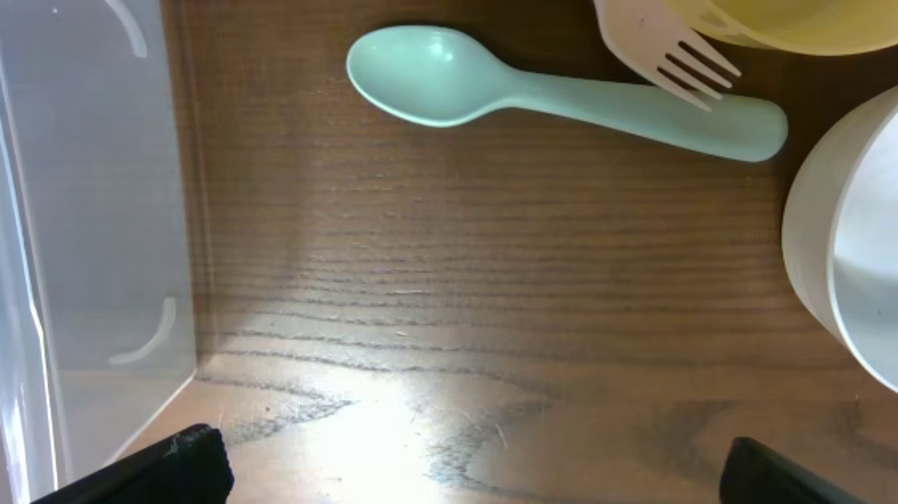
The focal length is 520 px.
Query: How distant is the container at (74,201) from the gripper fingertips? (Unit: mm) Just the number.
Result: 194
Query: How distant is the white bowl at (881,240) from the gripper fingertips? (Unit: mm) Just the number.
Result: 204
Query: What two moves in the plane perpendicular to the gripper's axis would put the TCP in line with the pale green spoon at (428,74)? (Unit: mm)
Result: 14 left; 63 up
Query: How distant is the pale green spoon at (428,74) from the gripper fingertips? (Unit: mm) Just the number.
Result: 139
